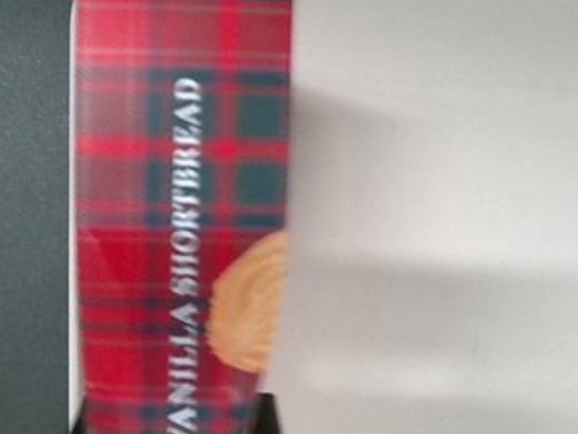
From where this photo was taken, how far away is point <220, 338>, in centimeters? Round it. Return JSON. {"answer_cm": 11}
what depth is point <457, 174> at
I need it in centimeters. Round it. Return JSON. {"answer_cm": 23}
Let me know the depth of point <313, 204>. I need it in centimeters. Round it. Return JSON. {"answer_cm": 22}
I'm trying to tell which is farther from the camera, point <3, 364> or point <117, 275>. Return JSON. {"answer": "point <3, 364>"}
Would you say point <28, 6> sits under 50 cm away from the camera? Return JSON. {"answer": true}
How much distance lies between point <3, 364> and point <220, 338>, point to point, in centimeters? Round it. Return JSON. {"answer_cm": 13}
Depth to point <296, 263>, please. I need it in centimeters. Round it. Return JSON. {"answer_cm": 22}
